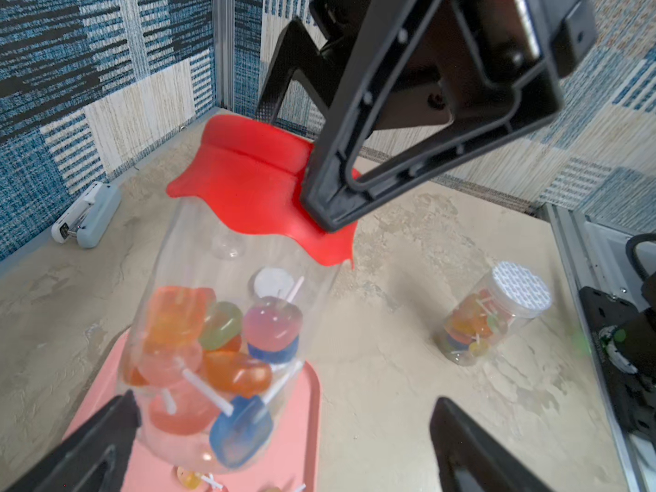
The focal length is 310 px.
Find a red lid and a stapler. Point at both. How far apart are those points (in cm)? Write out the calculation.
Red lid: pixel (245, 171), depth ≈ 9.1 cm
Stapler: pixel (84, 221), depth ≈ 40.8 cm
Offset across the image ≈ 25.0 cm
Depth offset = 40.8 − 9.1 = 31.7 cm
Straight-line distance = √(offset across the image² + depth offset²) = √(25.0² + 31.7²) = 40.4 cm
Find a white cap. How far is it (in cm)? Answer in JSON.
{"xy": [522, 287], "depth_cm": 29.6}
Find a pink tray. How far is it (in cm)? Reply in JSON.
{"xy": [152, 491], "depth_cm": 25.5}
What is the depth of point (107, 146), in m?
0.510
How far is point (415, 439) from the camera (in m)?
0.308
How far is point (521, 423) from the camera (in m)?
0.329
